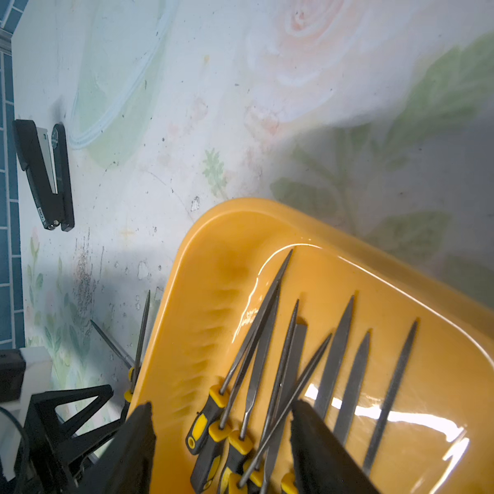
> The black stapler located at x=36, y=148 sideways from the fingers: how far? (Unit: inches)
Left: 10.1 inches.
> lateral/vertical alignment correction for the black-and-yellow handle located at x=209, y=415
(Unit: inches)
Left: 0.2 inches, down: 4.2 inches.
> From the fingertips, how far forward (along the gripper axis) is the black-and-yellow handle located at x=209, y=415? (Unit: inches)
About 3.0 inches.
> Depth reading at the black stapler? (Unit: inches)
About 15.6 inches.
